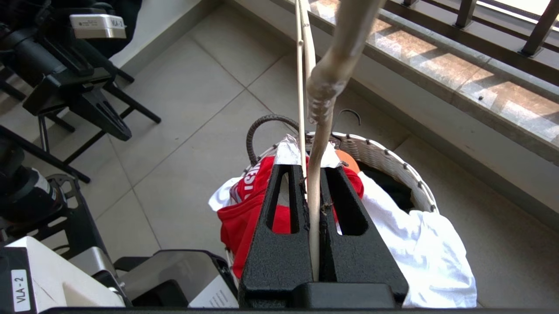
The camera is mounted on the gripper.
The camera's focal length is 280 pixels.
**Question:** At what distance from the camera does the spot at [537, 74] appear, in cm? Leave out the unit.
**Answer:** 46.7

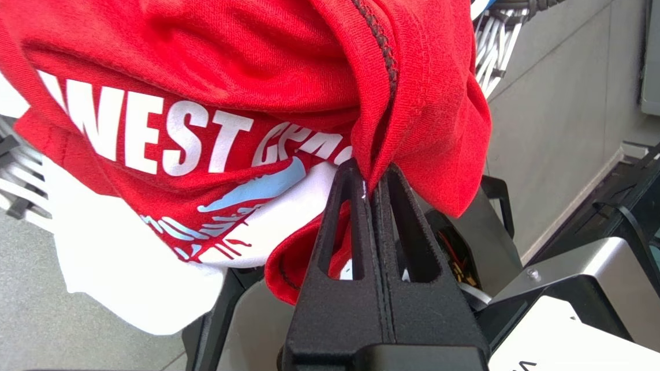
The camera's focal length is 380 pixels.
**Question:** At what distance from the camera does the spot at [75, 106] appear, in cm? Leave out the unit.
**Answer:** 11.6

